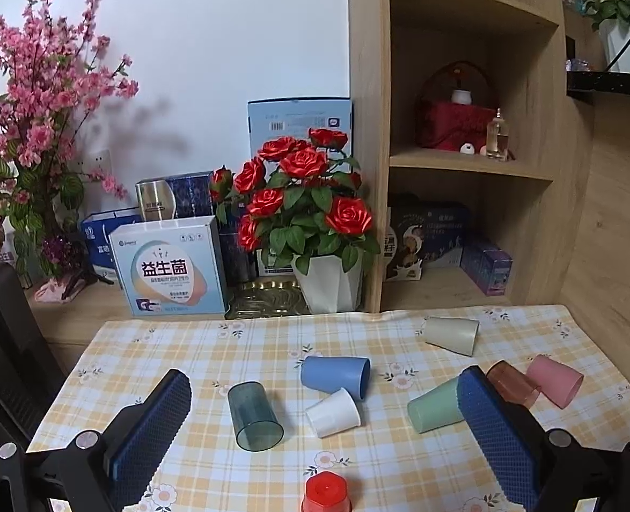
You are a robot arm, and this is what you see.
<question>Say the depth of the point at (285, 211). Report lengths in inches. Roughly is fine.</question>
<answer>22 in or so.</answer>
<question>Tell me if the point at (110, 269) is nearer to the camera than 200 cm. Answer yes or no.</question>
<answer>Yes.</answer>
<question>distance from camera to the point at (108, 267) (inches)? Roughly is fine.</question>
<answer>About 37 in from the camera.</answer>
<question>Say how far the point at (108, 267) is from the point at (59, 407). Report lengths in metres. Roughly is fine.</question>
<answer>They're about 0.59 m apart.</answer>
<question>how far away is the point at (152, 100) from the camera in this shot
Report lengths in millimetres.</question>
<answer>I'd say 833 mm.</answer>
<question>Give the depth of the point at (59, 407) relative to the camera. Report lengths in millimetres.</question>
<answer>It's 446 mm away.</answer>
